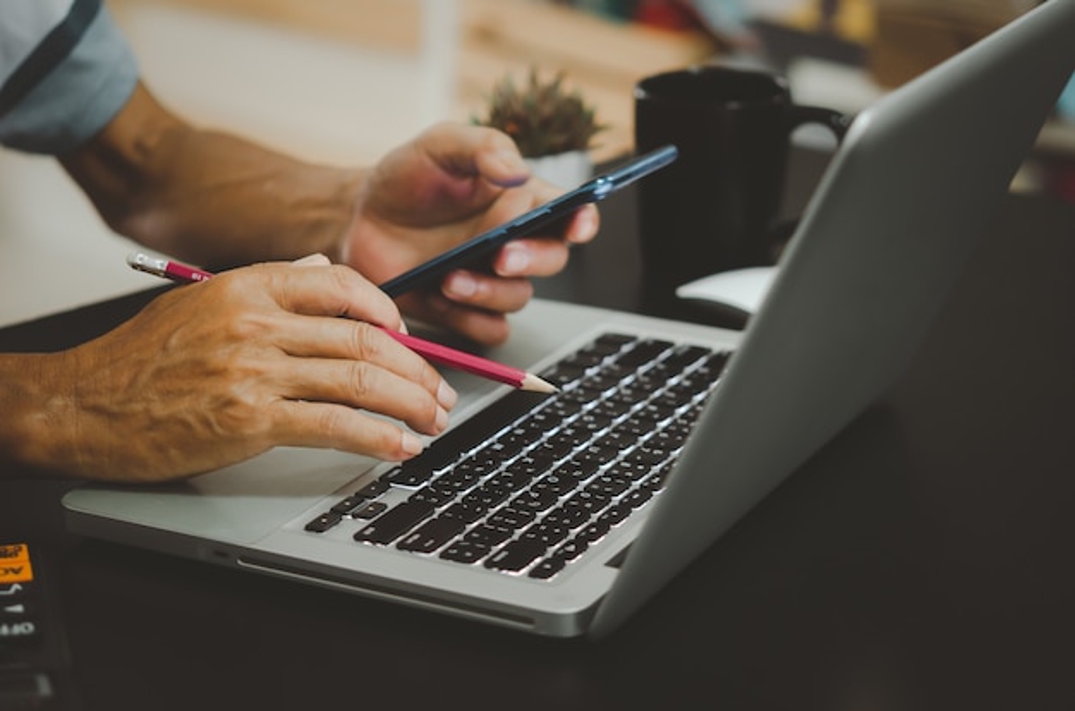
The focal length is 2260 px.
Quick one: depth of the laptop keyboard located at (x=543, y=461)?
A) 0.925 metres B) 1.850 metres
A
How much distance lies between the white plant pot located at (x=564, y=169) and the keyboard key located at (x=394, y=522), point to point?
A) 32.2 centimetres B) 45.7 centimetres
B
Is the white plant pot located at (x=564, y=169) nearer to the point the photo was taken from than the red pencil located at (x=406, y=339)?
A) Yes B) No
B
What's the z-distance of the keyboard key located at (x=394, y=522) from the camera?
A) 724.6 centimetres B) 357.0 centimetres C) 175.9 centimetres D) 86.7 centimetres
D
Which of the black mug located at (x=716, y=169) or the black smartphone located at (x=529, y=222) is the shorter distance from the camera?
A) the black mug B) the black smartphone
B
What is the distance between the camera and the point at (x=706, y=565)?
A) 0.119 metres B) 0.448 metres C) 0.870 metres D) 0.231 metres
C
